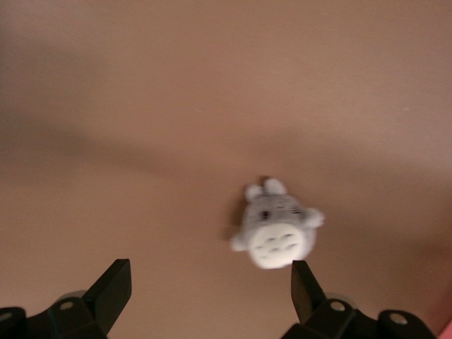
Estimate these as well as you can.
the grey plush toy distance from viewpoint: 31.4 cm.
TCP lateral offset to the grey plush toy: Right by 6.6 cm.
